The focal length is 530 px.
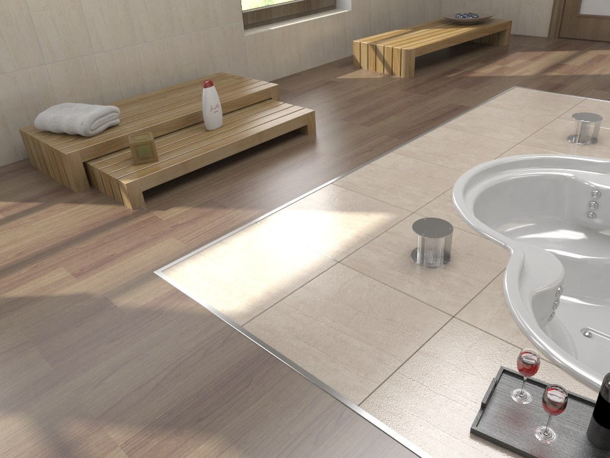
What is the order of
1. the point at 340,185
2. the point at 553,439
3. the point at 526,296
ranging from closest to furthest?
the point at 553,439 < the point at 526,296 < the point at 340,185

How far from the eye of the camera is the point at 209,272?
2033mm

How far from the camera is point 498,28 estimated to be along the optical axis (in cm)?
478

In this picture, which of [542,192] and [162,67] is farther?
[162,67]

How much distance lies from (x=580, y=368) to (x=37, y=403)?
1546 millimetres

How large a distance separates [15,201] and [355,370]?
6.77ft

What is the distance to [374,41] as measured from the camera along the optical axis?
445 centimetres

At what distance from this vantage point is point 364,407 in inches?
56.5

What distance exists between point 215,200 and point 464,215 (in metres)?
1.16

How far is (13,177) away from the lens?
297cm

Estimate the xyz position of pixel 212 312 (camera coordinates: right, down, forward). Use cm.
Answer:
(-32, 29, 182)

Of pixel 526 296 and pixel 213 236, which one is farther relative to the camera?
pixel 213 236

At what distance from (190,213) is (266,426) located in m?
1.29

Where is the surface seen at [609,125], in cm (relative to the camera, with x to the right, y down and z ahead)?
(178, -60, 308)

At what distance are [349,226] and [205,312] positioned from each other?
0.75 m

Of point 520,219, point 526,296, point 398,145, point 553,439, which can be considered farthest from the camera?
point 398,145

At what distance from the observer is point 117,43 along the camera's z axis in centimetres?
337

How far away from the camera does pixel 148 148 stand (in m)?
2.62

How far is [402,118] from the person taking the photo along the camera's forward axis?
3.40m

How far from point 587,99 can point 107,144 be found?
9.93ft

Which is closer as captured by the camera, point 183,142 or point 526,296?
point 526,296

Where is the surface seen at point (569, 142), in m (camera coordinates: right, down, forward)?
(1.46, -0.48, 2.90)

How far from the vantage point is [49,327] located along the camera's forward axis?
181 cm
